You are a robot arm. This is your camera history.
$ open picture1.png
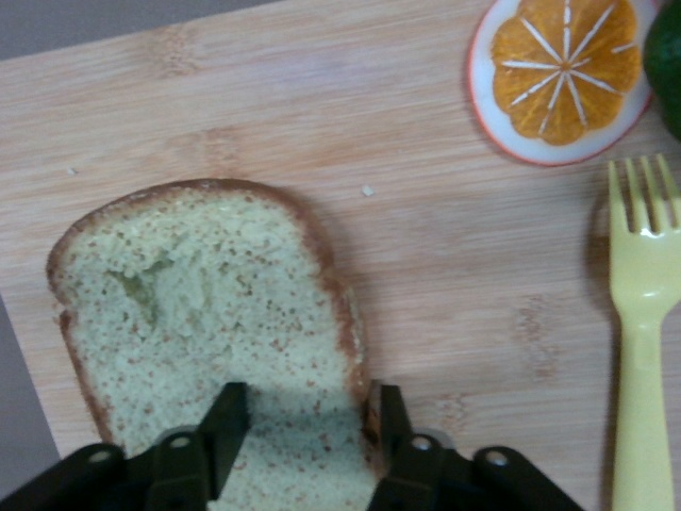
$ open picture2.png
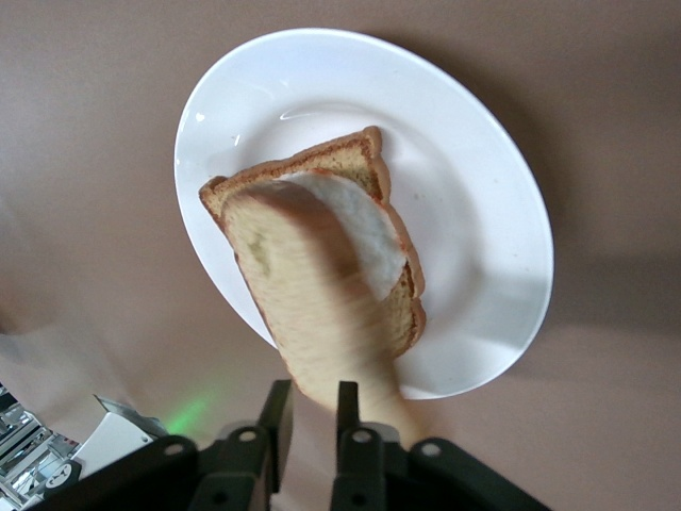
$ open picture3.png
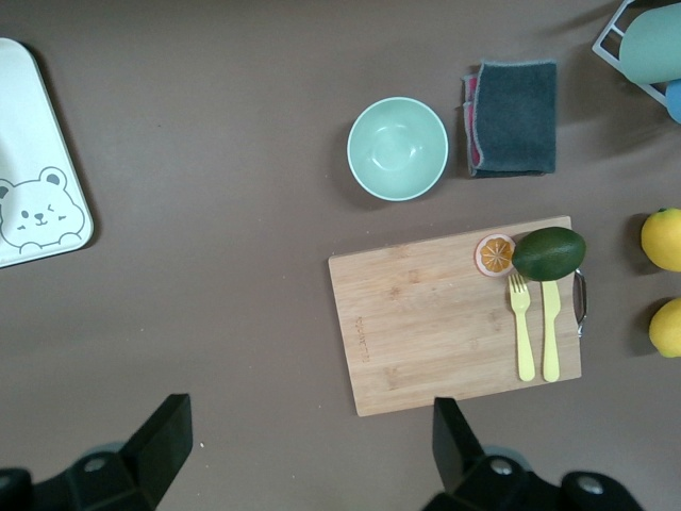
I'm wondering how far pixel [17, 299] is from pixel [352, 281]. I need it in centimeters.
~47 cm
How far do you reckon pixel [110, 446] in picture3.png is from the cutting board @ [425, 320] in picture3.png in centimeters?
~50 cm
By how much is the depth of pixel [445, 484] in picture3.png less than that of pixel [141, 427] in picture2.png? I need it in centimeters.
55 cm
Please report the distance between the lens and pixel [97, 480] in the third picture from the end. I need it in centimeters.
~10 cm
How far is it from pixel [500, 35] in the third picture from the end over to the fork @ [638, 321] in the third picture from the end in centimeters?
~11 cm
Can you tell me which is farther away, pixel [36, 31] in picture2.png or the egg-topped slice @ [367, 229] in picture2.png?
pixel [36, 31] in picture2.png
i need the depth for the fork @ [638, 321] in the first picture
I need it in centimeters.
~14 cm
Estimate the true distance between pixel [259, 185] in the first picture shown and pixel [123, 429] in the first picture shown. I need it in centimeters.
~11 cm
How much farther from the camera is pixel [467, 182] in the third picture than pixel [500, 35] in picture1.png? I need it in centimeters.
42 cm
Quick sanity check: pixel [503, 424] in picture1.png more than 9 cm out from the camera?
yes
